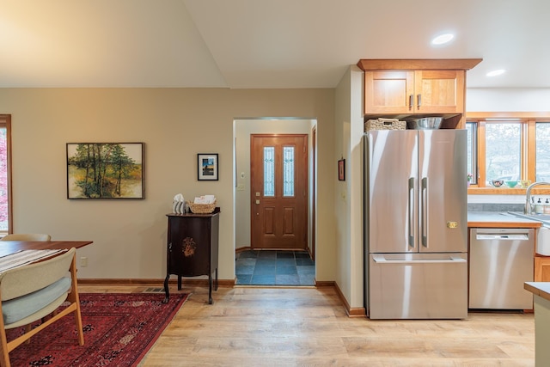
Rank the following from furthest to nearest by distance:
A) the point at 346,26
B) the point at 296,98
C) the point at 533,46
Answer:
the point at 296,98
the point at 533,46
the point at 346,26

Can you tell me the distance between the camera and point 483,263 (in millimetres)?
2504

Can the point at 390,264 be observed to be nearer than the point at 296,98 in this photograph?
Yes

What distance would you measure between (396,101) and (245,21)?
5.16 ft

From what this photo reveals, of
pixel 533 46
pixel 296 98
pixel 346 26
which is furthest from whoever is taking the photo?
pixel 296 98

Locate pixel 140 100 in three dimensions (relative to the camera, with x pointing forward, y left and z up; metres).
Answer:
(3.23, 1.67, 1.02)

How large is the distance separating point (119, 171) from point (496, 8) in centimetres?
385

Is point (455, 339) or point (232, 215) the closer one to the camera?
point (455, 339)

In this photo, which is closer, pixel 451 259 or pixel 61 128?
pixel 451 259

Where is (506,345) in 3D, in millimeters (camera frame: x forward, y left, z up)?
(2082, -1851, -1298)

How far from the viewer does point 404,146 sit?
7.81 feet

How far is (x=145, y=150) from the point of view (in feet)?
10.6

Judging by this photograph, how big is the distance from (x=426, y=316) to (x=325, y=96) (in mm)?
2567

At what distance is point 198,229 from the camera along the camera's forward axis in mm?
2822

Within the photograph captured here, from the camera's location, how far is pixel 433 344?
2.11m

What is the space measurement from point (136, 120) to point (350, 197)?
2.71 metres

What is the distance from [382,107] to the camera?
2.51 metres

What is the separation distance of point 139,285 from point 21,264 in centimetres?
154

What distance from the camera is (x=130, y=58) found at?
2619 mm

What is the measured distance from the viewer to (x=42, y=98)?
322cm

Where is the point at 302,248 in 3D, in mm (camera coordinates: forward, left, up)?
(4867, -506, -1220)

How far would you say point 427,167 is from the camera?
2391mm

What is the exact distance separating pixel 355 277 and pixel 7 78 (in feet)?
14.5
